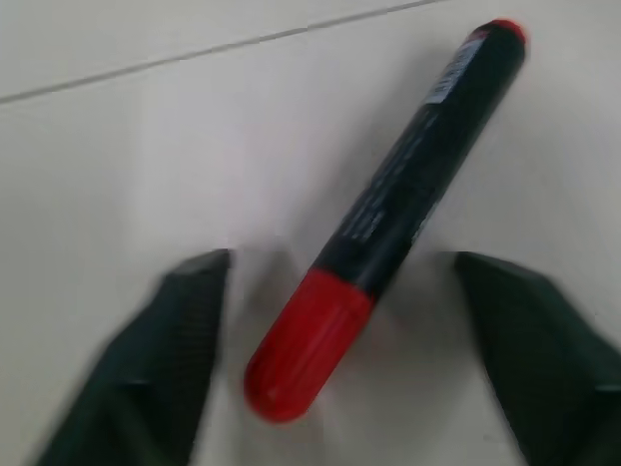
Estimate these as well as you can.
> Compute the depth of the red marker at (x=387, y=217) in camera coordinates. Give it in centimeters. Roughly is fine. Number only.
9
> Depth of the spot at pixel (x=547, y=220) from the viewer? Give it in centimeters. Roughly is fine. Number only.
10
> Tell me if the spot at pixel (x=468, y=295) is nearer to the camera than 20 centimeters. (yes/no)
yes
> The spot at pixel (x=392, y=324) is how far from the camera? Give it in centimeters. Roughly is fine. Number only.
10
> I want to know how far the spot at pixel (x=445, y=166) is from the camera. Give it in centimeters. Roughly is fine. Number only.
10
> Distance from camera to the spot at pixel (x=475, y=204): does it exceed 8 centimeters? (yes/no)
yes
